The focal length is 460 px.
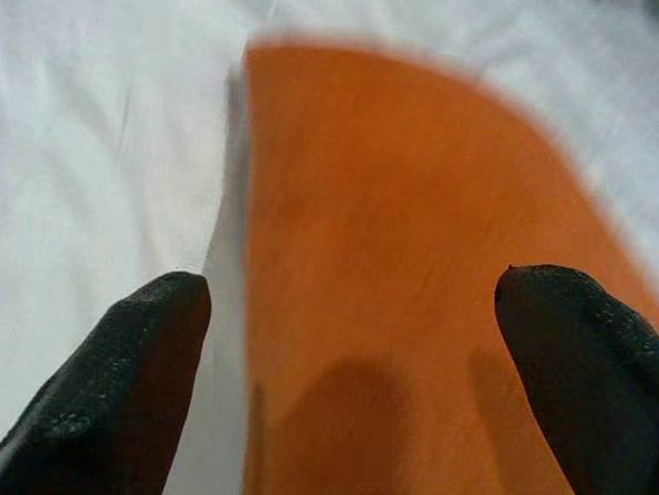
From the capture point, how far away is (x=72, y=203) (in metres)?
0.215

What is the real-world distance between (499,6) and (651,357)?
592 millimetres

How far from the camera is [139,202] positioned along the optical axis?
231mm

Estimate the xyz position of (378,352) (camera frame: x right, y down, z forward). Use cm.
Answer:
(1.6, 3.4, 14.4)

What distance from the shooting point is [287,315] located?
0.524ft

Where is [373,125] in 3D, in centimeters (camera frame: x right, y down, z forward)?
(2.1, -5.7, 21.0)

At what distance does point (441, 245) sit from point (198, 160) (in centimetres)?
15.8

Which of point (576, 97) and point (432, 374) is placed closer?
point (432, 374)

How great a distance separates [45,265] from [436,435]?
0.586 ft

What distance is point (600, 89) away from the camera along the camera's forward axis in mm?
552

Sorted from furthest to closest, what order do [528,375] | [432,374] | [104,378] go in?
[432,374], [528,375], [104,378]

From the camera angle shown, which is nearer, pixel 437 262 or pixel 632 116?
pixel 437 262

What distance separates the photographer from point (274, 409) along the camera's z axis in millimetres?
145

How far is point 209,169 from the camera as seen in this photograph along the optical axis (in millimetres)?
260

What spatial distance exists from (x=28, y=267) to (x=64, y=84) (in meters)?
0.112

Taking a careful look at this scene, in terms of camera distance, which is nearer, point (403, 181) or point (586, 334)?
point (586, 334)

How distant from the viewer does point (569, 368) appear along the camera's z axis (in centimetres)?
7.4

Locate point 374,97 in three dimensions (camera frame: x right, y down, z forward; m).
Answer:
(0.023, -0.074, 0.223)

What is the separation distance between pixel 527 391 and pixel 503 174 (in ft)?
0.451

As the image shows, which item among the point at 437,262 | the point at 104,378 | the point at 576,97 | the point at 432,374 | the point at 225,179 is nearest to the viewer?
the point at 104,378

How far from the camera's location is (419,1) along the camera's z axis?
473 mm

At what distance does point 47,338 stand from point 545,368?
18.9 centimetres

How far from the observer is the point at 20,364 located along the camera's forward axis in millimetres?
175
